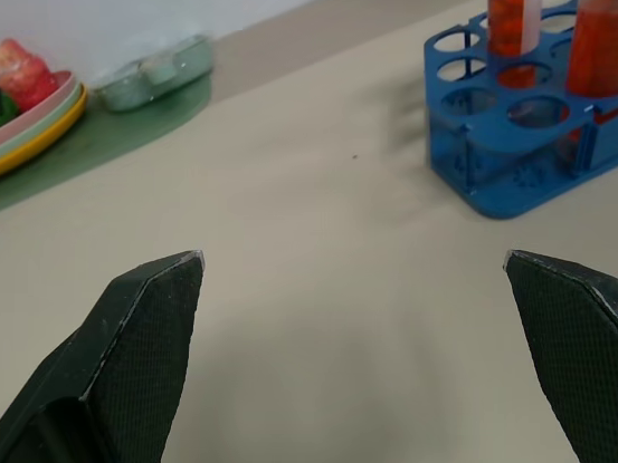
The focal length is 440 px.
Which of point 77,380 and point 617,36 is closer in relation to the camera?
point 77,380

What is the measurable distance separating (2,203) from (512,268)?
1.478 ft

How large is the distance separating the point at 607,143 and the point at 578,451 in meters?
0.205

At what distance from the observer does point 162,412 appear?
7.6 centimetres

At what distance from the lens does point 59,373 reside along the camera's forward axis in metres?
0.060

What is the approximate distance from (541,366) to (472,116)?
165 mm

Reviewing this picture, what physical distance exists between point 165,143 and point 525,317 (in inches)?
14.71

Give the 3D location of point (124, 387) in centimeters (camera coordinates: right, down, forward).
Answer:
(-2.7, 2.3, 6.4)

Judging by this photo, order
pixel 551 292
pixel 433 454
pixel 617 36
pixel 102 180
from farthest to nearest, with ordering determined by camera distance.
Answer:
pixel 102 180
pixel 617 36
pixel 433 454
pixel 551 292

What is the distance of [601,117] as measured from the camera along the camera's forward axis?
221 millimetres

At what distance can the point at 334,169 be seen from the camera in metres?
0.296

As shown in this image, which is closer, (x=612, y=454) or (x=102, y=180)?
(x=612, y=454)

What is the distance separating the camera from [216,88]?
46.6cm

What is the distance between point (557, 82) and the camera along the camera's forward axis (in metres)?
0.228

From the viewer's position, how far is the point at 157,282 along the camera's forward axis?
7.8 centimetres

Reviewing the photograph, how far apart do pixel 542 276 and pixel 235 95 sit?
1.317 feet

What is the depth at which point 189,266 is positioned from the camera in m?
0.094

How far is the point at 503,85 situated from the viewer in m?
0.245

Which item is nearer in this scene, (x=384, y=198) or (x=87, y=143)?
(x=384, y=198)

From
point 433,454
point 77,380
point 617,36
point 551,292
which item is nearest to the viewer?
point 77,380

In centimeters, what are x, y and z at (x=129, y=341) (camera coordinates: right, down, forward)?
(-2.7, 1.6, 6.6)

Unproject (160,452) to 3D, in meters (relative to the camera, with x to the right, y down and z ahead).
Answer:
(-0.025, 0.037, 0.074)
